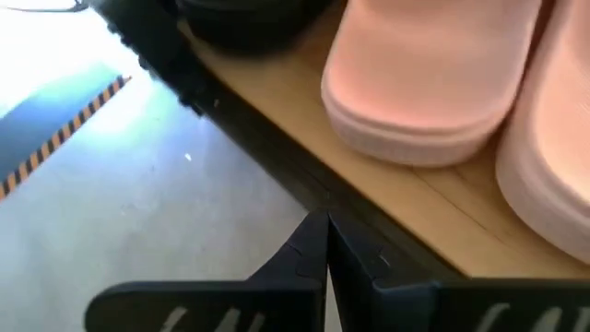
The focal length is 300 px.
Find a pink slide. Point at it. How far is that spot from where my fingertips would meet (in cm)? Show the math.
Where the fingertips would meet: pixel (330, 217), depth: about 10.9 cm
Pink slide: pixel (422, 73), depth: about 12.4 cm
Forward = object depth - fingertip depth = 12.4 - 10.9 = 1.5 cm
Right of the fingertips: about 4.0 cm
Down from the fingertips: about -5.7 cm
Total distance = sqrt(forward^2 + right^2 + down^2) = sqrt(1.5^2 + 4.0^2 + (-5.7)^2) = 7.1 cm
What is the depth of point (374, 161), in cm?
14.0
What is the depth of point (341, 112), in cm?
12.3
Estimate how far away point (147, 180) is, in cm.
123.9
